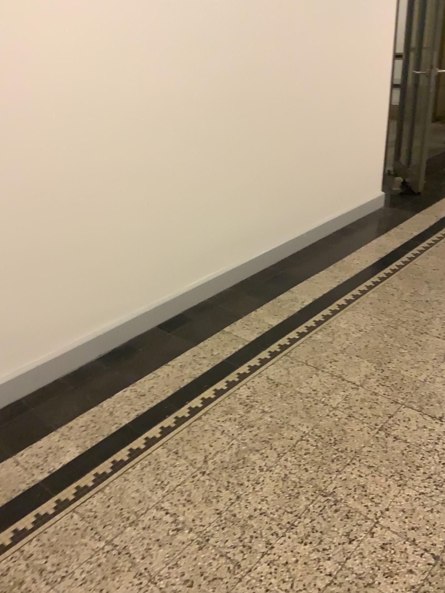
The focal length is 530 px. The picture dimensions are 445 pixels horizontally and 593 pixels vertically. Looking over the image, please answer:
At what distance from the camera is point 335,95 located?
3602 millimetres

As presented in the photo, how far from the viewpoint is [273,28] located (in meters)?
2.96

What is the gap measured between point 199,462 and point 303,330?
108cm

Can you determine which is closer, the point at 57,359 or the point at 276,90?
the point at 57,359

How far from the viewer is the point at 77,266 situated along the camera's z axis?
2460 millimetres

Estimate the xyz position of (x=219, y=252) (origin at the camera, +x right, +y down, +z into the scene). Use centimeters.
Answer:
(-2, -27, 319)

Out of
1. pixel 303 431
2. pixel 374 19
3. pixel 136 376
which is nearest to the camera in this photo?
pixel 303 431

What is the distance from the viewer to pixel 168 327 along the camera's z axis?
2.88 metres

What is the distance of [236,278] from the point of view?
3352 millimetres

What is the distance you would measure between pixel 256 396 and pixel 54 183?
1.27 m

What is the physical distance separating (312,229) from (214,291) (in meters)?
1.07

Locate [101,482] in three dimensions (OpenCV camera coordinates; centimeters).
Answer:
(-43, 67, 190)

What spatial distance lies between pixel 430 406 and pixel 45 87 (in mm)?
2029

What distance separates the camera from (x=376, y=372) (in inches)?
95.1

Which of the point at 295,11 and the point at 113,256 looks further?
the point at 295,11

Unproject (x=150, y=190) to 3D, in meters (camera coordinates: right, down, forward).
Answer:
(-0.36, -0.54, 2.66)

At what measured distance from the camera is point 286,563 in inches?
62.4

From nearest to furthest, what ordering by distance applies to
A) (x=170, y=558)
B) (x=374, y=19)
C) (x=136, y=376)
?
1. (x=170, y=558)
2. (x=136, y=376)
3. (x=374, y=19)

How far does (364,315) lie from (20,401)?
71.4 inches

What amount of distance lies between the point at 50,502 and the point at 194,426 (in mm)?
604

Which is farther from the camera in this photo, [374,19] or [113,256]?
[374,19]

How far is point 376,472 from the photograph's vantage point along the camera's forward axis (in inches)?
73.7

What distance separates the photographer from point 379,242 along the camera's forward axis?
3.86 meters
